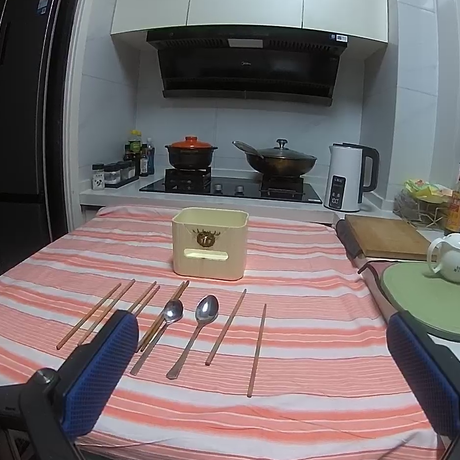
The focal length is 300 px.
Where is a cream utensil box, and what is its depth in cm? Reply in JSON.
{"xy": [207, 238], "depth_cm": 62.4}
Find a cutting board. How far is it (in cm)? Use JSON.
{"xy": [379, 235], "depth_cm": 76.6}
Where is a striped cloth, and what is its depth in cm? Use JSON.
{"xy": [333, 410], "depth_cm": 32.0}
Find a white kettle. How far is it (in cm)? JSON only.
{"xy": [346, 187], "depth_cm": 104.2}
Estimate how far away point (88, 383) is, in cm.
6.8
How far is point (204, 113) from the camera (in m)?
1.544
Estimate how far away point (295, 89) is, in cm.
138.5
